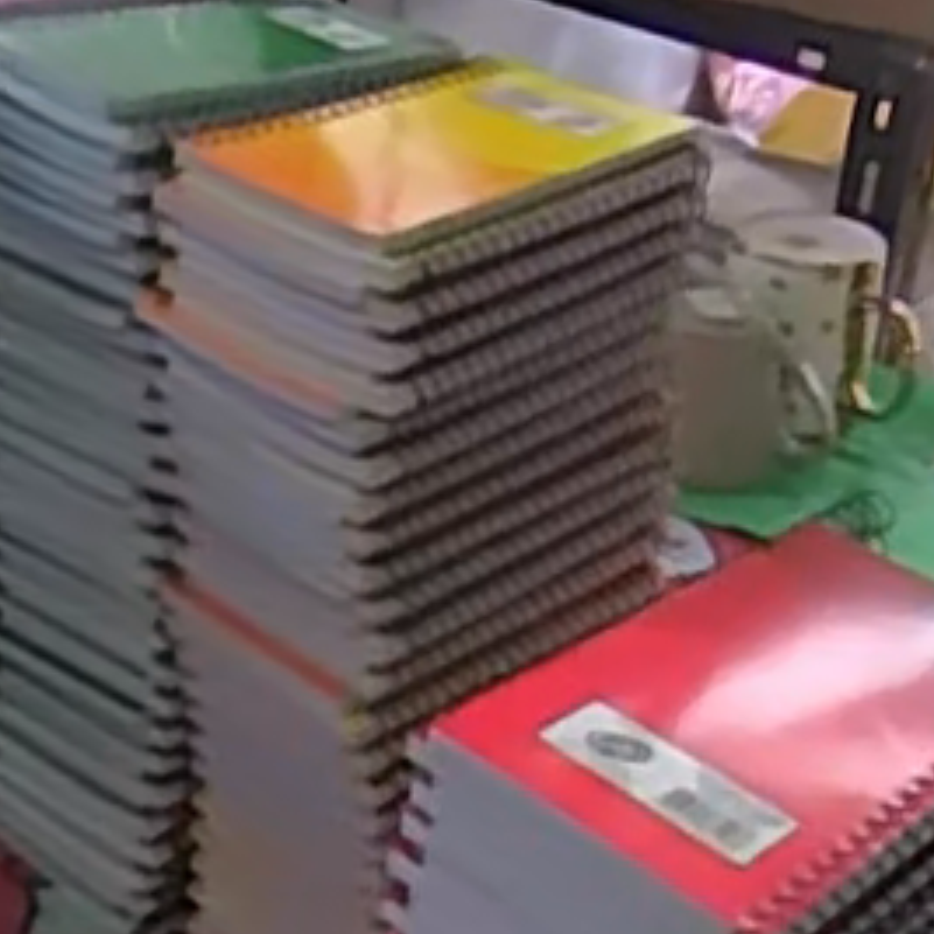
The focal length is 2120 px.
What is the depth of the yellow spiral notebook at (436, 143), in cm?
59.7
